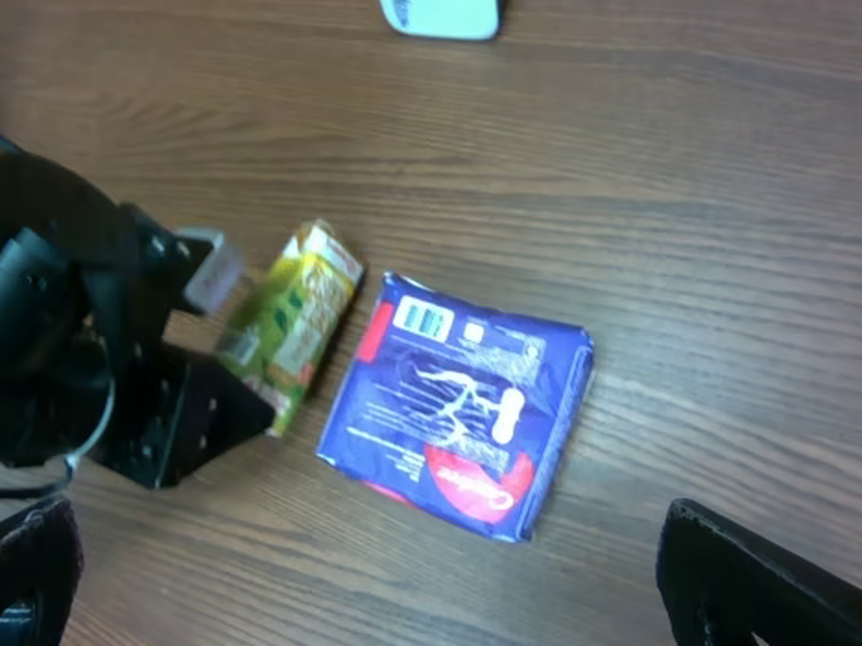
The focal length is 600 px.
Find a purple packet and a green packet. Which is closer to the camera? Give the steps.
Purple packet: at (467, 377), depth: about 33.0 cm
Green packet: at (274, 340), depth: about 38.0 cm
Depths: 33.0 < 38.0
Closer: purple packet
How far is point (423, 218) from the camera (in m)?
0.43
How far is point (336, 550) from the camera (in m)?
0.40
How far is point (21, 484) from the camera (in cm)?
49.6
